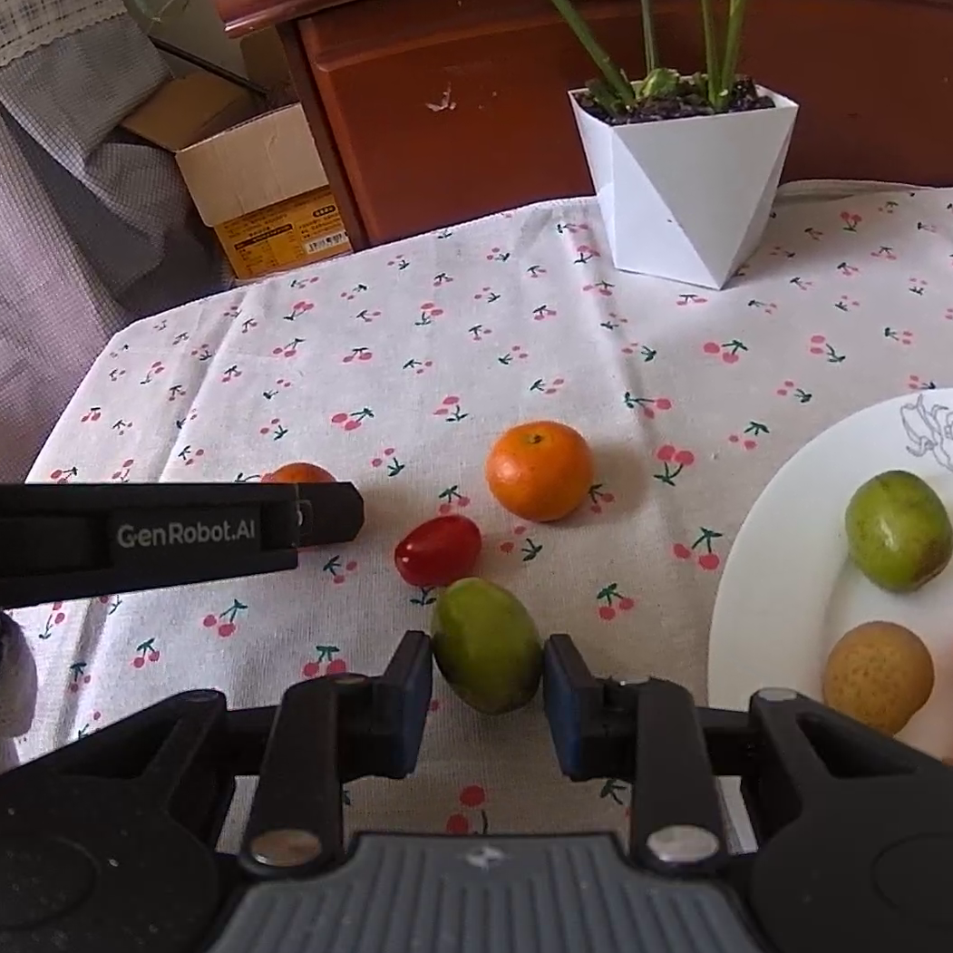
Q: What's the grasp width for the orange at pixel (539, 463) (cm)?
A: 3.2 cm
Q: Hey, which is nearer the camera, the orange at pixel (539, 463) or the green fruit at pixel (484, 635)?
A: the green fruit
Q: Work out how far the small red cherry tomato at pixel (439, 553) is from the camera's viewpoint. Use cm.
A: 19.9 cm
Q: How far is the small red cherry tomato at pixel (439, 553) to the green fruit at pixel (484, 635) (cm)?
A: 6.1 cm
